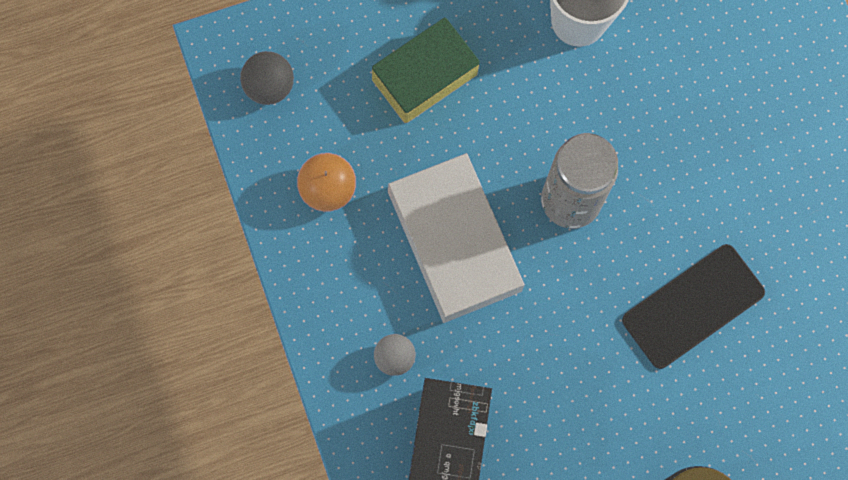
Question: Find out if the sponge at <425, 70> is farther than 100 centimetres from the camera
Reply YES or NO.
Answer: YES

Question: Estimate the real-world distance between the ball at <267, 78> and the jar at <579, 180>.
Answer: About 35 centimetres

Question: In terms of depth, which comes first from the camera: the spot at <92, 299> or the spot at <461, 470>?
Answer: The spot at <461, 470>

